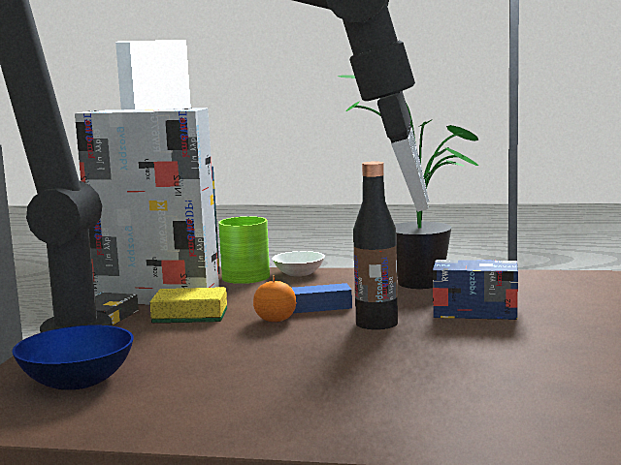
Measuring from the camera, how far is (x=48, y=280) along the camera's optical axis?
4340mm

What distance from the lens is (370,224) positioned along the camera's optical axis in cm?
124.1

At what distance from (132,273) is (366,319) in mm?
397

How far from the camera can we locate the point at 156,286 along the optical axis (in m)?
1.424

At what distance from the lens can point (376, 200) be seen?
4.080ft

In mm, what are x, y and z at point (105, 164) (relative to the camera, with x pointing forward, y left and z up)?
(1399, 317, 106)

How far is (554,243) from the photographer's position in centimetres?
467.9

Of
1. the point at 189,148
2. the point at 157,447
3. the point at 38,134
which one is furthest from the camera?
the point at 189,148

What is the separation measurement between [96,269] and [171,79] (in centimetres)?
226.1

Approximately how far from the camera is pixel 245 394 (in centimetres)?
105.1

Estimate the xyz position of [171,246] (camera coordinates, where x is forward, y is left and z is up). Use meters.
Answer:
(1.404, 0.216, -0.022)

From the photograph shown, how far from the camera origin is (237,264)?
1535 mm

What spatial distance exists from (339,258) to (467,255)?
637mm

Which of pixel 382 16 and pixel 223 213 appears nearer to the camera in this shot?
pixel 382 16

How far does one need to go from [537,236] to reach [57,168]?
398.2 cm

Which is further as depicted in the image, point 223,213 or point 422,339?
point 223,213

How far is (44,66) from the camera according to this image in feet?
3.846
